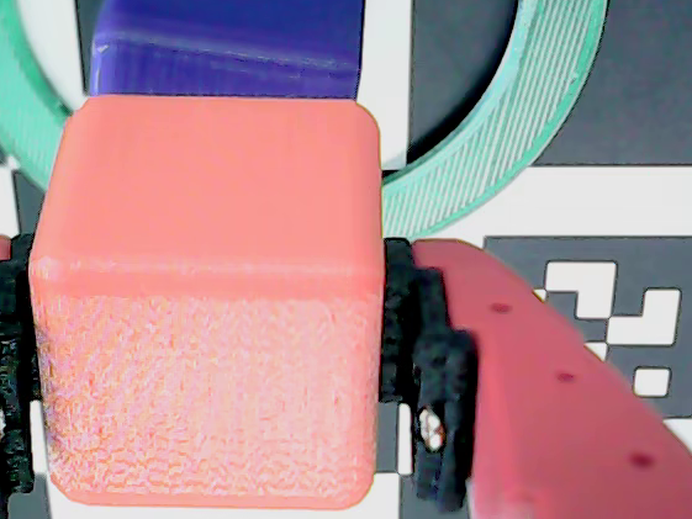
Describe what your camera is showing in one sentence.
My gripper is holding a salmon-colored cube in front of a blue block and a green ring, over a surface with a black-and-white marker pattern.
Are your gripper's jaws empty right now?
No, they're holding something.
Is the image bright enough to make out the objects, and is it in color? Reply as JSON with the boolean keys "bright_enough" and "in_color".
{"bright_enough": true, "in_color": true}
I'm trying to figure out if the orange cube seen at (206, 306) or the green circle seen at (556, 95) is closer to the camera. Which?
The orange cube.
